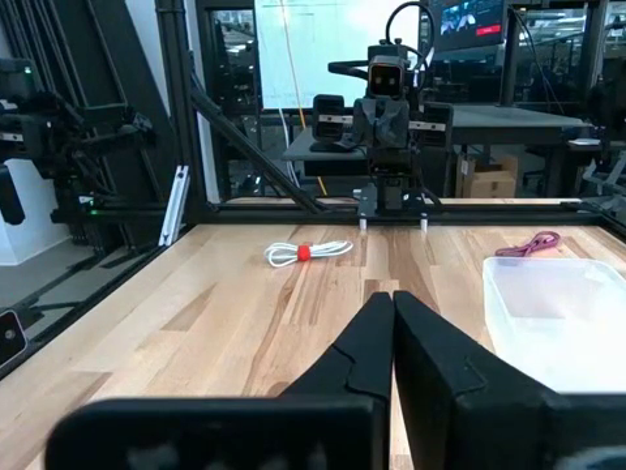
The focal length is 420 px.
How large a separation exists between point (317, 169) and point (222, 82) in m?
2.659

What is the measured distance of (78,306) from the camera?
0.517 meters

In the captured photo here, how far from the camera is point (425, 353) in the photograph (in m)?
0.070

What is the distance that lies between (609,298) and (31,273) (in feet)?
8.907

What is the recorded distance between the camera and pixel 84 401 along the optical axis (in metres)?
0.365

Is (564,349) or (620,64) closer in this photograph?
(564,349)

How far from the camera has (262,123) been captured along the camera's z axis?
315.1 centimetres

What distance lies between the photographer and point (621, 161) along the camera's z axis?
2.762 metres

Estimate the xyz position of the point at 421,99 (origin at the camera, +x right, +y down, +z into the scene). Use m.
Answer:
(0.153, -0.189, 0.581)

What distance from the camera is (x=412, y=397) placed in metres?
0.079

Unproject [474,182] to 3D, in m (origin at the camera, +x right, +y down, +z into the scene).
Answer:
(1.255, -0.411, 3.183)

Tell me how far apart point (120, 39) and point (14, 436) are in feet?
9.292

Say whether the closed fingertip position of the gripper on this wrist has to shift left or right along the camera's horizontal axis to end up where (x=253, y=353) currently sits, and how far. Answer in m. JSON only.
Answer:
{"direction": "left", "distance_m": 0.078}

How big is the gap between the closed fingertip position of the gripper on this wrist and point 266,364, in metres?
0.313

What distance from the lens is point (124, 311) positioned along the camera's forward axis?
506 mm

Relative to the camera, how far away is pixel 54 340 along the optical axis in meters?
0.455

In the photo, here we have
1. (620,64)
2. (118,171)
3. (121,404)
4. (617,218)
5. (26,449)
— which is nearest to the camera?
(121,404)

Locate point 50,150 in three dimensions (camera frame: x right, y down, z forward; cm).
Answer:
(-42.7, -13.7, 73.3)

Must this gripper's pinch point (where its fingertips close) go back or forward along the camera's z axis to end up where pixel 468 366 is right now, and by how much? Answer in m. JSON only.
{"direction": "back", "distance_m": 0.044}

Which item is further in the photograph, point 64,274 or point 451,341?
point 64,274

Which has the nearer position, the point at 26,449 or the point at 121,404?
the point at 121,404

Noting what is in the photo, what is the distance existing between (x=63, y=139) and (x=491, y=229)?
2.418 feet

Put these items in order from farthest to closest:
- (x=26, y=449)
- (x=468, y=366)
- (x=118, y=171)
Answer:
1. (x=118, y=171)
2. (x=26, y=449)
3. (x=468, y=366)

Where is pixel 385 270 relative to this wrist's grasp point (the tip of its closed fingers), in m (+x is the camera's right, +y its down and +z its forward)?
(0.079, 0.031, 0.469)

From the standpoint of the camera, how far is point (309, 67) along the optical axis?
2828 millimetres

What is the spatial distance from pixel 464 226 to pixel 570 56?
10.356ft

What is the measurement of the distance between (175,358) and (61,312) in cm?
17.8
